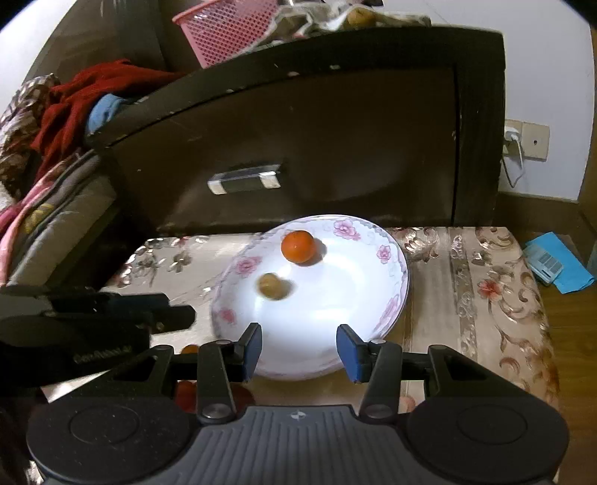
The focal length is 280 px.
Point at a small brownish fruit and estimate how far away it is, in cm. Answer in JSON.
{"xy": [270, 285], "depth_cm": 26.5}
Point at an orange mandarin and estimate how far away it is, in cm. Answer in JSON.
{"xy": [297, 246], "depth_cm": 27.7}
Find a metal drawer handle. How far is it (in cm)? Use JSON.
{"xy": [244, 179], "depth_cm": 28.9}
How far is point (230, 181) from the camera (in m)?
0.296
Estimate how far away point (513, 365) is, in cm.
15.5
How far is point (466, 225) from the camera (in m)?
0.261
